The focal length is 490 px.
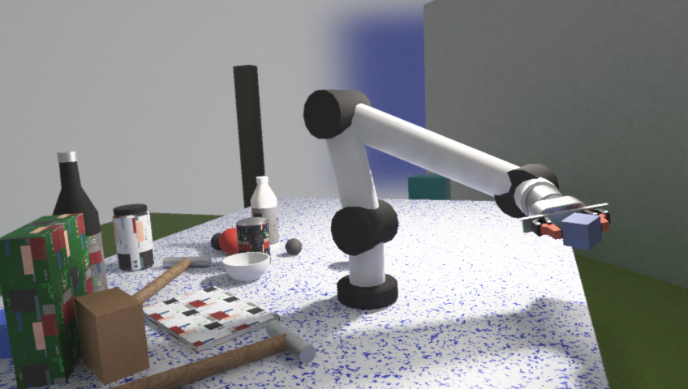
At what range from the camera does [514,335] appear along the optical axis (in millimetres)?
753

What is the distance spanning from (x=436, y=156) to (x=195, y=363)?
0.51 m

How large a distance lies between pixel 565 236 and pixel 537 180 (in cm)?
17.3

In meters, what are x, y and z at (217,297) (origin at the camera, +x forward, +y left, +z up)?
(0.943, 0.242, -0.197)

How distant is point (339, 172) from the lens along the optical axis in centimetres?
88.1

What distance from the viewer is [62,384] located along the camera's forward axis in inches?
26.33

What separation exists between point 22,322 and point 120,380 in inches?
5.84

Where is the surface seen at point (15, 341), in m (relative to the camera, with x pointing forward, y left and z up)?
(0.650, 0.434, -0.195)

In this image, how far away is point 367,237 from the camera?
846 mm

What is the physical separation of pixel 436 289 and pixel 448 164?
0.26 meters

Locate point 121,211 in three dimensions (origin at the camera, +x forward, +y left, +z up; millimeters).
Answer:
(1137, 515, -40)

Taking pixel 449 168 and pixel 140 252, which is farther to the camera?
pixel 140 252

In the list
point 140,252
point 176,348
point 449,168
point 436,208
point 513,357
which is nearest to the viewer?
point 513,357

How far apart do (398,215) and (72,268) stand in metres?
1.10

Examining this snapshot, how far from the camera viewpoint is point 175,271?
1.09 m

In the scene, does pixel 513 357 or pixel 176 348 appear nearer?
pixel 513 357

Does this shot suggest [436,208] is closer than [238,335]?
No

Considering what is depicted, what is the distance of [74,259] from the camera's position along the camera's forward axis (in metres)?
0.74

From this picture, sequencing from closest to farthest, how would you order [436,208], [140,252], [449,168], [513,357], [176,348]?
1. [513,357]
2. [176,348]
3. [449,168]
4. [140,252]
5. [436,208]

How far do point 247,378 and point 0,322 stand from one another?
46.0 centimetres

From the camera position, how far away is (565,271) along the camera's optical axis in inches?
40.38

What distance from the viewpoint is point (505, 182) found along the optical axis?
2.834 feet

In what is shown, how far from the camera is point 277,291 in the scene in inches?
38.91
